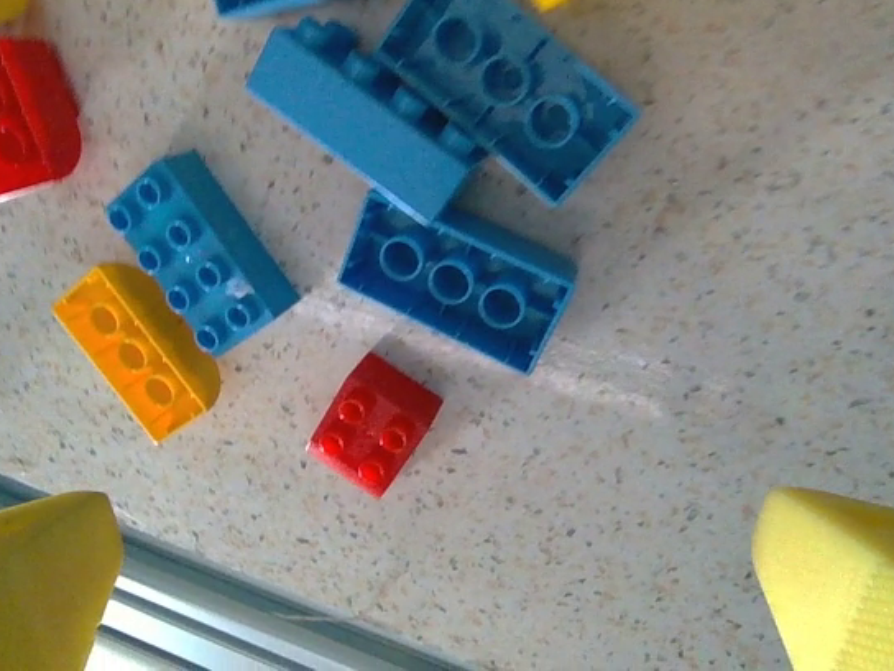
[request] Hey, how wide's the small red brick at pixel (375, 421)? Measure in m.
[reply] 0.03
